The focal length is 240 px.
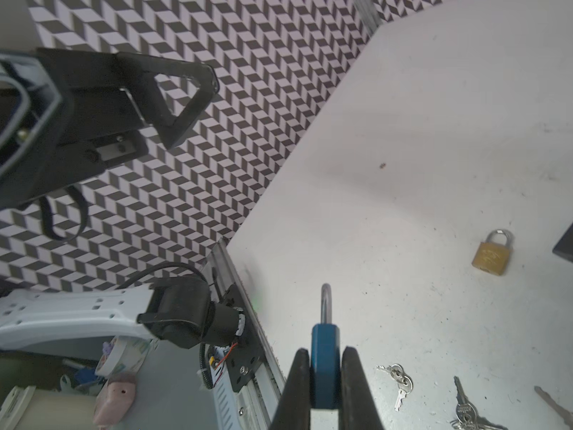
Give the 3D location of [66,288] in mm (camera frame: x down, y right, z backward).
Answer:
(162, -497, -623)

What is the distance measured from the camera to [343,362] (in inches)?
3.18

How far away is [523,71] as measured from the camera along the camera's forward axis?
0.899ft

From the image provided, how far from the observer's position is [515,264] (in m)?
0.188

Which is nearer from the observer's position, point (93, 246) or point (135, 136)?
point (135, 136)

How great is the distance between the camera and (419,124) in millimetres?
363

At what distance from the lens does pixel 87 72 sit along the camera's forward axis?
184 mm

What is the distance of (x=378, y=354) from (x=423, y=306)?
0.069 meters

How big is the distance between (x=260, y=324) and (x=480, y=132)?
42.2 centimetres

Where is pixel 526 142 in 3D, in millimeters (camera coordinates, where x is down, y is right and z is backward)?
(-77, 265, -230)

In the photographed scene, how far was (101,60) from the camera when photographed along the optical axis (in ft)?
0.631

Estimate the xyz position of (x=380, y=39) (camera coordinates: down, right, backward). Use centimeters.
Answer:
(-42.8, 24.8, -61.4)

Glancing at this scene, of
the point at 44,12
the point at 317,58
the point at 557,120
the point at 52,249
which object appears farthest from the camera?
the point at 317,58

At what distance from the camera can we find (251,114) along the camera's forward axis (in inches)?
26.10

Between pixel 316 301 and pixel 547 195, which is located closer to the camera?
pixel 547 195

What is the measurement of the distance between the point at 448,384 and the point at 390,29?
28.92 inches

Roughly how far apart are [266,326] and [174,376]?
291mm

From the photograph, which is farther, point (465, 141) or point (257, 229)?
point (257, 229)

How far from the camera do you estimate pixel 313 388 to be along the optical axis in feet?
0.249

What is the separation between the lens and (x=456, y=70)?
14.26 inches

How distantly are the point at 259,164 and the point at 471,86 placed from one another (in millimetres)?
518

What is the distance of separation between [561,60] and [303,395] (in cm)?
42.9

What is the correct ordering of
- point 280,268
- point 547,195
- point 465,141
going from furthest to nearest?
1. point 280,268
2. point 465,141
3. point 547,195
